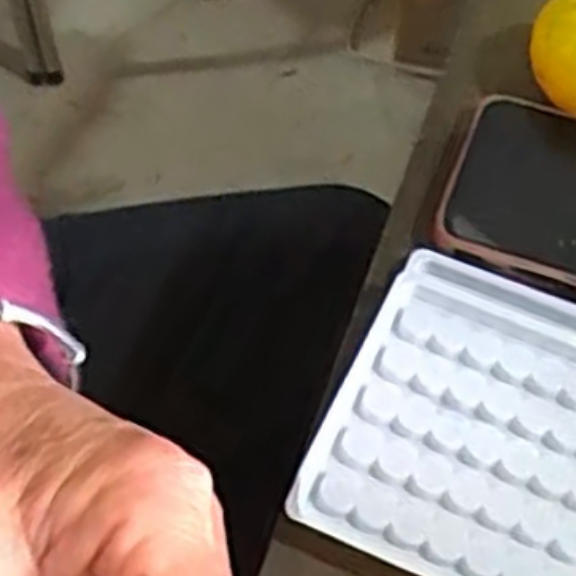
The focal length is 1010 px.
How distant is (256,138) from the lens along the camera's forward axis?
1.393 m

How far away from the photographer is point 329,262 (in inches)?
25.52

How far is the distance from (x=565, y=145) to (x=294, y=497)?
0.199m

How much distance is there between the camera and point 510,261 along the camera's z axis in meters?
0.364

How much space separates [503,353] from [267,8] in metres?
1.240

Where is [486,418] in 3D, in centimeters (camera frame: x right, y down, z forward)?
(6.5, 4.2, 33.4)

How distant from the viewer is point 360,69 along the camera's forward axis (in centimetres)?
143.5

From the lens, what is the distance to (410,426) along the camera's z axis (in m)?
0.333

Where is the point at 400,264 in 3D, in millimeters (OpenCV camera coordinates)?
(42, -9, 374)

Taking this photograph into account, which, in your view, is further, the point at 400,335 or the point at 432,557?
the point at 400,335

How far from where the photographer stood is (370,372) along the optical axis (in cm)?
34.5

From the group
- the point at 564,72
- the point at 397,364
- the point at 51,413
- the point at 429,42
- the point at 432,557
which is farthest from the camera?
the point at 429,42

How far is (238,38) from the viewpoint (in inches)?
58.45

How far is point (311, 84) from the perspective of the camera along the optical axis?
1428mm

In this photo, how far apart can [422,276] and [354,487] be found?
3.12 inches

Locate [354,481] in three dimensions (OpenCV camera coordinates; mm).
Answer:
(21, 59, 325)

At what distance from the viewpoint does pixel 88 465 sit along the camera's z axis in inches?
9.70

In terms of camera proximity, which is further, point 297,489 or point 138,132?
point 138,132

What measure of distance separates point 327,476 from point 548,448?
0.071 metres

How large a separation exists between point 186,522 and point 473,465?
0.376ft

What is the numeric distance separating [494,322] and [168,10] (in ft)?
4.048

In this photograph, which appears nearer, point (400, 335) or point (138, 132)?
point (400, 335)

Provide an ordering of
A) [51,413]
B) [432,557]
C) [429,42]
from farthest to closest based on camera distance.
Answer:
[429,42] > [432,557] > [51,413]
